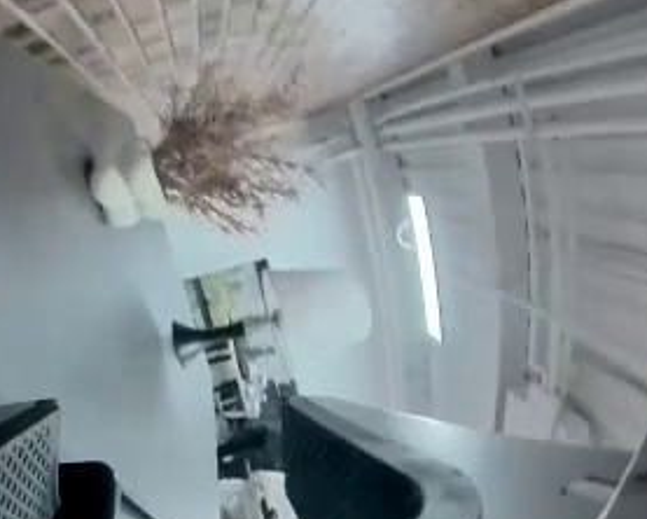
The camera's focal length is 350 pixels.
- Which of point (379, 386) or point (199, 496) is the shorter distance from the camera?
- Of point (379, 386) and point (199, 496), nearest the camera position is point (199, 496).
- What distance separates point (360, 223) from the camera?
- The depth of point (360, 223) is 13.4 feet.
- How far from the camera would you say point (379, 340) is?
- The depth of point (379, 340) is 14.4 feet.
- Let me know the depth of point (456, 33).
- Point (456, 33) is at a depth of 4.6 feet.
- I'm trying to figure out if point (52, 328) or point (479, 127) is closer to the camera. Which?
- Comparing point (52, 328) and point (479, 127), the smaller distance from the camera belongs to point (52, 328).
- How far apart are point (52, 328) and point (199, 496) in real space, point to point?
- Between point (52, 328) and point (199, 496), the distance is 1.5 feet.
